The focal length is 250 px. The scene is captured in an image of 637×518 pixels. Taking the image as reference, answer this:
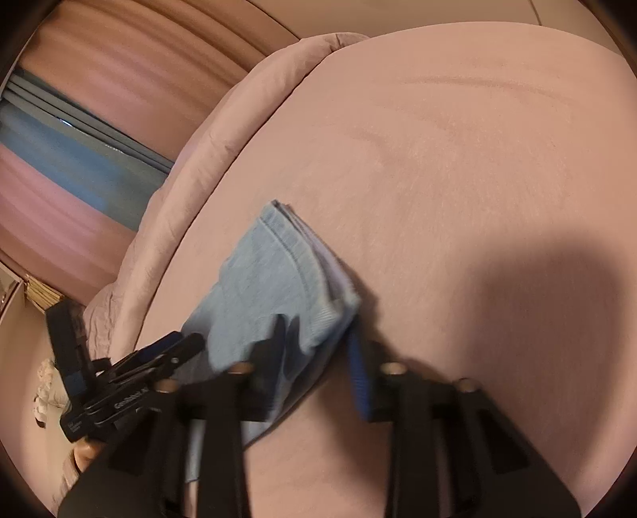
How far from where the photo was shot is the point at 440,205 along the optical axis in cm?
10.6

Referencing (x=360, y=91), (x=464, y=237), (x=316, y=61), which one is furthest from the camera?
(x=316, y=61)

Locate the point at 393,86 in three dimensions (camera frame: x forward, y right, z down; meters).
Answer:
(0.178, 0.068, -0.161)

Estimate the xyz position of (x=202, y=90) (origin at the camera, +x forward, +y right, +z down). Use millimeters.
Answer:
(901, -592, -850)

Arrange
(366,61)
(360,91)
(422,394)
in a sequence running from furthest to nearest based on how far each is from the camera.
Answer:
1. (366,61)
2. (360,91)
3. (422,394)

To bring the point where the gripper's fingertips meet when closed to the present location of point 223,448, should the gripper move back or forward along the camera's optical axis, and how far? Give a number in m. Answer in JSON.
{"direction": "back", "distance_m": 0.084}

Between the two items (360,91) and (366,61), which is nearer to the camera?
(360,91)

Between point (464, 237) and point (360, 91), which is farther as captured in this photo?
point (360, 91)

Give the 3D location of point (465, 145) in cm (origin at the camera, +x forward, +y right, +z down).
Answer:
(10.6, 7.9, -6.2)

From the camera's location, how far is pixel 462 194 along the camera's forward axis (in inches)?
3.91

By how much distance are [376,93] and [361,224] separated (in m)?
0.15

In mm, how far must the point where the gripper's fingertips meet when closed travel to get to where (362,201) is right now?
79

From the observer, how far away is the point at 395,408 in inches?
2.54

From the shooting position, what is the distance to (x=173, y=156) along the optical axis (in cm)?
102.5

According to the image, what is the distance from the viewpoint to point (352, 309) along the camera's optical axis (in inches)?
4.40

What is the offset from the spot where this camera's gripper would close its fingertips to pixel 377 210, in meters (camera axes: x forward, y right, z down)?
(0.006, 0.031, -0.065)

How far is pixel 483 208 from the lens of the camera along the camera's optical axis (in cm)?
8.9

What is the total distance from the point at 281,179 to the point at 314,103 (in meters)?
0.15

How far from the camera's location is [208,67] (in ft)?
2.79

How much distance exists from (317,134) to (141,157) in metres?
1.16

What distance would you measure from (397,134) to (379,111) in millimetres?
47

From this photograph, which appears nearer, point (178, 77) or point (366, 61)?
point (366, 61)

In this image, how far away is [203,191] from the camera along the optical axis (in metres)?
0.50

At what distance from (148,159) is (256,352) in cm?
129.8

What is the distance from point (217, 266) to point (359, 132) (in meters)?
0.21

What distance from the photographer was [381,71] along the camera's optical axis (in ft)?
0.68

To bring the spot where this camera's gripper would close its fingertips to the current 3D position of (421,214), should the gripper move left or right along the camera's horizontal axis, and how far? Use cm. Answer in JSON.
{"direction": "right", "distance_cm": 4.8}
